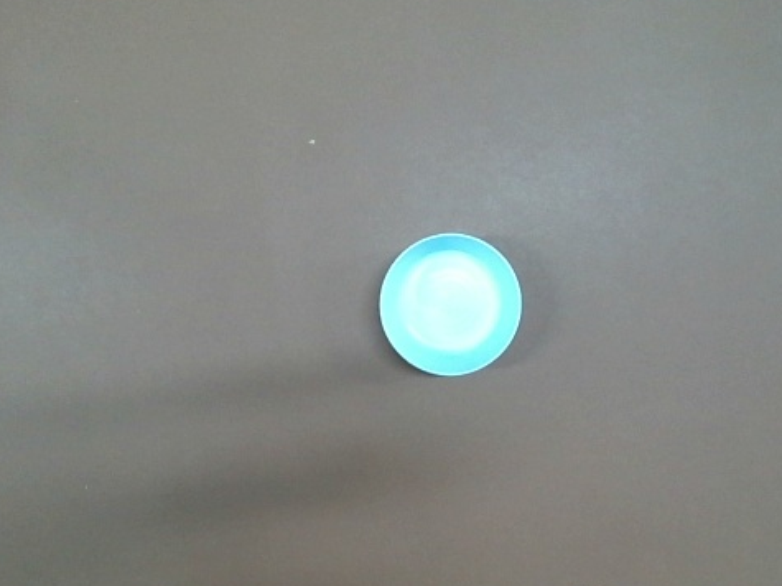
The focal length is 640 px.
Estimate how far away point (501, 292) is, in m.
0.57
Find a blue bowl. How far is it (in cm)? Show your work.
Position in the image: (448, 308)
Endpoints: (379, 304), (521, 304)
Apparent size = 521 - 379 = 142 px
Actual size ≈ 12.4 cm
Depth = focal length × actual size / apparent size = 640 × 12.4 / 142 = 55.9 cm
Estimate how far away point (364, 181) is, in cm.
56.2
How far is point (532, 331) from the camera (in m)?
0.58
